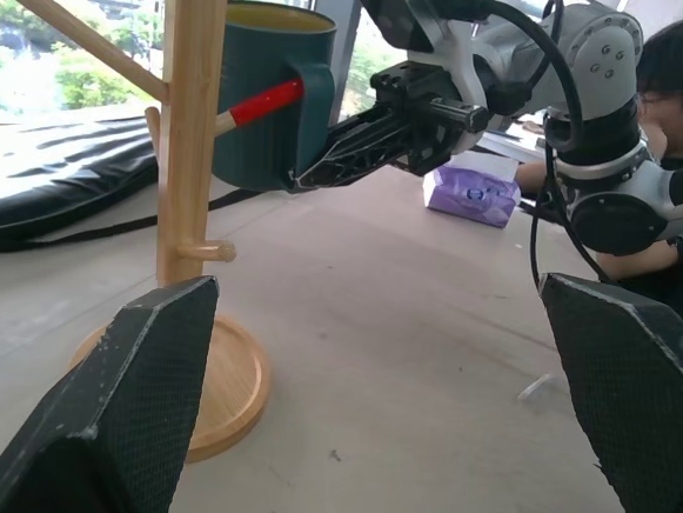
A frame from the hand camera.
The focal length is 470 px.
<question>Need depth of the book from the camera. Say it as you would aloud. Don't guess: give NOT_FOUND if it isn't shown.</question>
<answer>NOT_FOUND</answer>
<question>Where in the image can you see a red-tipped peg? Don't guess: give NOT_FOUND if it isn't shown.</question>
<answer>[258, 102]</answer>
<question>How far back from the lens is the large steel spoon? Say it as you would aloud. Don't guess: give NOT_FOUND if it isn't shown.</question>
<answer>NOT_FOUND</answer>
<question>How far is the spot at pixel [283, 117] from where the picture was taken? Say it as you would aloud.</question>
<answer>Twenty-four centimetres</answer>
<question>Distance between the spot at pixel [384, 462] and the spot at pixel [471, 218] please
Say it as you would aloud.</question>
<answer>Forty-four centimetres</answer>
